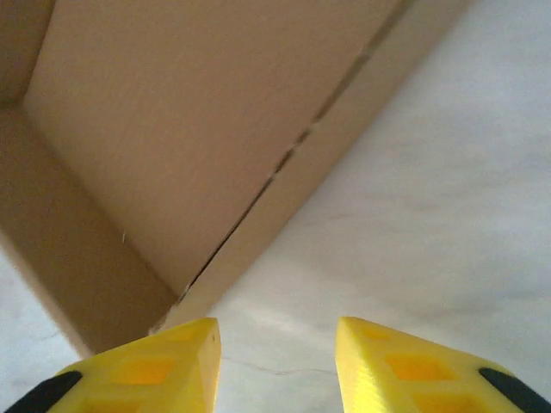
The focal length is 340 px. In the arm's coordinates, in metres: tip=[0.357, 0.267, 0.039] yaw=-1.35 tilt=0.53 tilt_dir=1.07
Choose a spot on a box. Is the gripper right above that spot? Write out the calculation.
Box: pixel (172, 128)
Spot straight below the gripper: (307, 300)
Gap right in the picture ≈ -0.048 m
Gap up in the picture ≈ 0.060 m
Picture right, in the arm's axes = (cos(yaw), sin(yaw)) = (cos(-1.35), sin(-1.35)) = (0.219, -0.976)
Picture up, in the arm's axes = (-sin(yaw), cos(yaw)) = (0.976, 0.219)
Move = gap right × picture right + gap up × picture up = -0.048 × (0.219, -0.976) + 0.060 × (0.976, 0.219) = (0.048, 0.060) m
New position = tip + move = (0.357, 0.267) + (0.048, 0.060) = (0.405, 0.327) m
Distance to move = √(0.048² + 0.060²) = 0.077 m
Lined up (within 0.02 m)? 0.077 ≥ 0.02, so no
